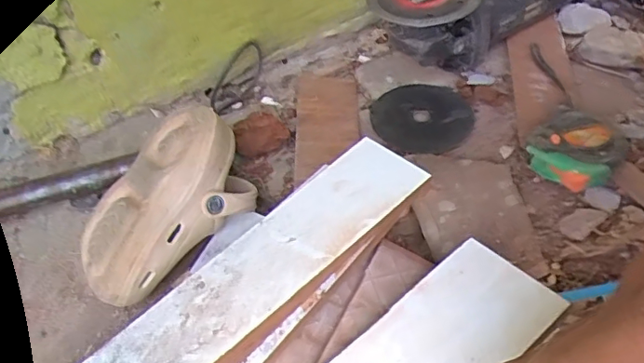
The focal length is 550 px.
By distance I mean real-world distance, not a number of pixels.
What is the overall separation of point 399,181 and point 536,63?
27.3 centimetres

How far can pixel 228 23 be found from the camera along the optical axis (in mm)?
491

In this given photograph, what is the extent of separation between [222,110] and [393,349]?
0.975 ft

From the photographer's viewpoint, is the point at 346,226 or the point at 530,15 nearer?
the point at 346,226

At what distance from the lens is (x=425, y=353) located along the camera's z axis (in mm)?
325

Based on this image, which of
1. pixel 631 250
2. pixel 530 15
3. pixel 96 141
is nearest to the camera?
pixel 631 250

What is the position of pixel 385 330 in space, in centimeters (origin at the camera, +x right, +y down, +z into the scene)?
(4.0, 9.3, 34.2)

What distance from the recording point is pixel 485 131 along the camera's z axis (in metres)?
0.522

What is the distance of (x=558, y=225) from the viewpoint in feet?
1.495

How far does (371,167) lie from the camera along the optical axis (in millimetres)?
384

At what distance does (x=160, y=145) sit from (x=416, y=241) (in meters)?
0.224

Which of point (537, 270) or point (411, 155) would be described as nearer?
point (537, 270)

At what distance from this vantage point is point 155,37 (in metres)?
0.463

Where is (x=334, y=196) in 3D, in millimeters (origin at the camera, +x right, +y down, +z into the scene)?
(9, 10, 375)

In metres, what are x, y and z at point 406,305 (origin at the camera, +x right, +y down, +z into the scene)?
(0.054, 0.079, 0.351)

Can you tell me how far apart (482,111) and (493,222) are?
0.136m

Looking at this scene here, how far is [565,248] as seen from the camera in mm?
441

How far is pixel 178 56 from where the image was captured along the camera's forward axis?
0.488m

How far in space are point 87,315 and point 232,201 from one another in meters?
0.141

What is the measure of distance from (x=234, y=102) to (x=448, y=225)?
0.241 meters

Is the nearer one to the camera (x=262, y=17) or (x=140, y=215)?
(x=140, y=215)

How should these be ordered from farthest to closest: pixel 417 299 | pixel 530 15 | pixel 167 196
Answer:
1. pixel 530 15
2. pixel 167 196
3. pixel 417 299

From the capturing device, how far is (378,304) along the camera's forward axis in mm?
373
